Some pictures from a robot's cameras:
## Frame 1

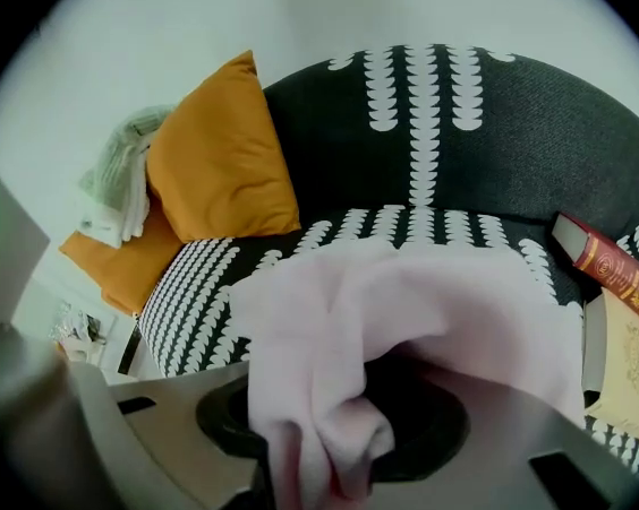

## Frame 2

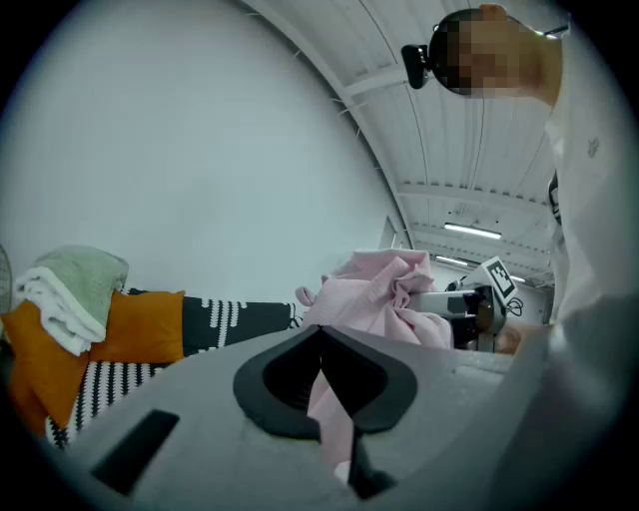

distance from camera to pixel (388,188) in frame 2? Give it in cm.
261.5 centimetres
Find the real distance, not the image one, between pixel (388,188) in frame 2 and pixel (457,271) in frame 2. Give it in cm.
436.8 centimetres
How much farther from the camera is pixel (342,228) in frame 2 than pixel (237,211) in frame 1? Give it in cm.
139.2 centimetres
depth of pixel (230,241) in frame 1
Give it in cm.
45.0 centimetres
